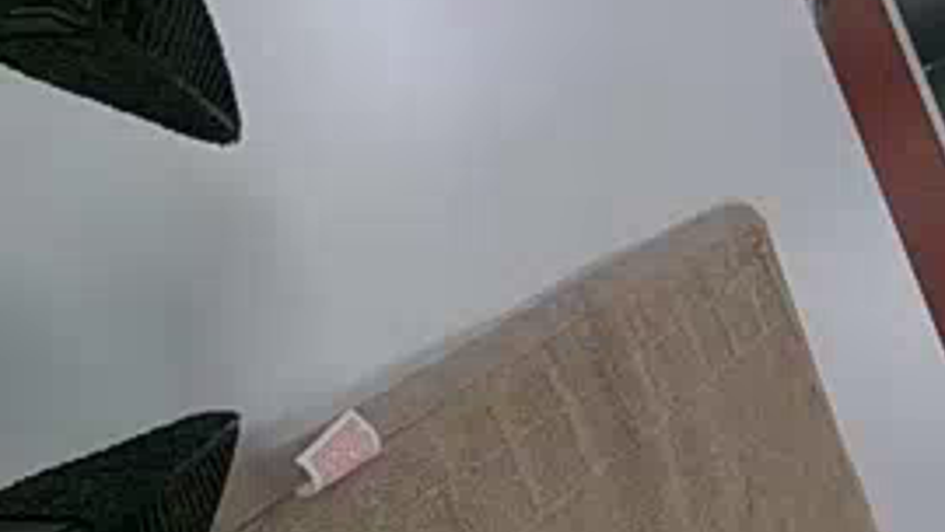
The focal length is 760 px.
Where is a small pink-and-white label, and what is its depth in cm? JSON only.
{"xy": [341, 449], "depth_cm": 23.9}
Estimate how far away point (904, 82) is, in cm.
265.0
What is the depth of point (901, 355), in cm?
49.6
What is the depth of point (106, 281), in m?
0.229
